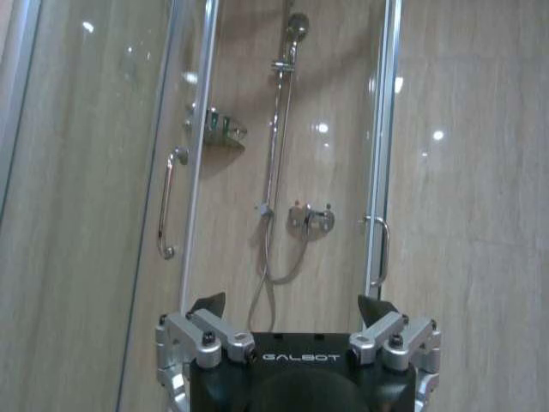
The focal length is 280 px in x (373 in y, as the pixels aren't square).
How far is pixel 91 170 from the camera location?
759 mm

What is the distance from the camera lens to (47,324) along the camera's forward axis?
665mm

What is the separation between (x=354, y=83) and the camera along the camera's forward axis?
121.5 cm

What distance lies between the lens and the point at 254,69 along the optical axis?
1318 mm

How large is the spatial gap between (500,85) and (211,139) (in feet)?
3.917

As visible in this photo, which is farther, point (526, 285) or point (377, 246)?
point (526, 285)

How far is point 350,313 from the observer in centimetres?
105.8

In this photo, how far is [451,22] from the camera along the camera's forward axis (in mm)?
1147

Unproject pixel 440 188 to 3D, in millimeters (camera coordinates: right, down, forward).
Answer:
(643, -65, 1096)

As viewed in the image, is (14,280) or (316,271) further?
(316,271)

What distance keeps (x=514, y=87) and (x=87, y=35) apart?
1455 mm

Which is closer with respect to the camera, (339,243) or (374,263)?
(374,263)

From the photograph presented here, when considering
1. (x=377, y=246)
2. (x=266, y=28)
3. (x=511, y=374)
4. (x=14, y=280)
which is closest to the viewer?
(x=14, y=280)

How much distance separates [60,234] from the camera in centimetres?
68.6

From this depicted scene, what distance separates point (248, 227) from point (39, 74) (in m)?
0.774

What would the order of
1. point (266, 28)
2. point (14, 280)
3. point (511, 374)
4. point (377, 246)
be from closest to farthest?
point (14, 280) → point (377, 246) → point (511, 374) → point (266, 28)

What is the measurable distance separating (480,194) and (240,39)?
45.61 inches

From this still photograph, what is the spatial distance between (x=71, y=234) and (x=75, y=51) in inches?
13.68

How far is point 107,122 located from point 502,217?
136.7 cm

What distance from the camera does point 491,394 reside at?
96.8 cm

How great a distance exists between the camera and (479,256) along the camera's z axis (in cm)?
103.5

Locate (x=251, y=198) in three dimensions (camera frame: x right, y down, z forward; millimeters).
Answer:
(-114, -38, 1229)

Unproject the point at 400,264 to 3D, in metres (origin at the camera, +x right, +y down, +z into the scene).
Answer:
(0.480, 0.160, 1.090)
